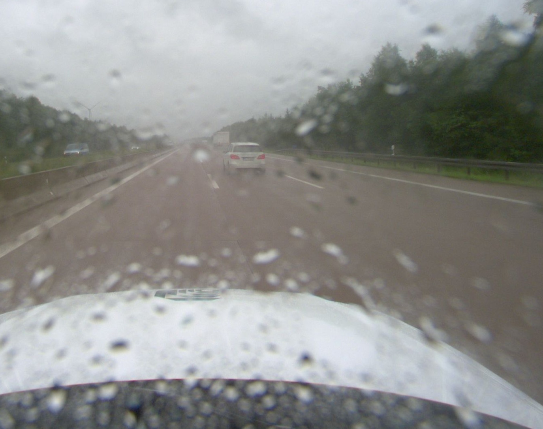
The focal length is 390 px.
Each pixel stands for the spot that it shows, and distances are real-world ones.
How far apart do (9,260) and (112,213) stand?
3.39 m

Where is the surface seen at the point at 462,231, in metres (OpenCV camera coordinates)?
(2.98, 0.19, 7.55)

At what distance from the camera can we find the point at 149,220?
7.48 metres

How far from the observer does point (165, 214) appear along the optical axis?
26.7 ft

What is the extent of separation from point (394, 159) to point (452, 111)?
20.7 m

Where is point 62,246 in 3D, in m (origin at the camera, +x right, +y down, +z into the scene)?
(-3.14, 0.52, 5.52)

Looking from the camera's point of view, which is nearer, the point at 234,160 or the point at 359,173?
the point at 234,160

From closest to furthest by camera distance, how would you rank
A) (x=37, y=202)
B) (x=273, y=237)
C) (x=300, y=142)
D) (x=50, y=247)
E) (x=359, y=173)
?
(x=50, y=247)
(x=273, y=237)
(x=37, y=202)
(x=359, y=173)
(x=300, y=142)

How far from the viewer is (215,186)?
1368 centimetres

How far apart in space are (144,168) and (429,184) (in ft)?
49.3

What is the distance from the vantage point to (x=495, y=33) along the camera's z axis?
4244 cm

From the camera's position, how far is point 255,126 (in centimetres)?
1700

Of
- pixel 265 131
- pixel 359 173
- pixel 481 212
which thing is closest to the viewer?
pixel 481 212

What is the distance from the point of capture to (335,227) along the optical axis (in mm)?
7582

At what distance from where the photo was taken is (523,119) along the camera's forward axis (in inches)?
1415

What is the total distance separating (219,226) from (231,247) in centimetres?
144

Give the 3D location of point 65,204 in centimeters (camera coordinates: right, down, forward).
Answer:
(-522, -16, 918)

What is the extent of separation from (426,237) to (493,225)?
1.99 m

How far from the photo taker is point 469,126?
39.9 m

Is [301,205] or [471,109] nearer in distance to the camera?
[301,205]

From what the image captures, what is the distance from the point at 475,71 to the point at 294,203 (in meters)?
36.8

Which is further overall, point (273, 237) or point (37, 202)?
point (37, 202)

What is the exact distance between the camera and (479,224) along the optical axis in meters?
8.19
